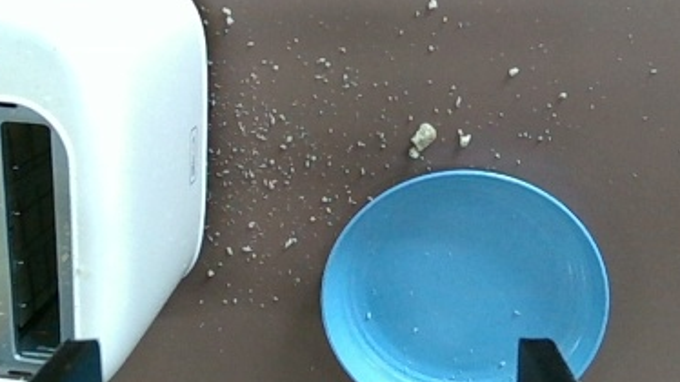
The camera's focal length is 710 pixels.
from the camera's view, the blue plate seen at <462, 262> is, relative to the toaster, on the right.
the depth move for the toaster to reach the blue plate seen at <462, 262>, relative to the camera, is farther
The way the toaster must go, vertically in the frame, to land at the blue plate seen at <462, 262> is down.
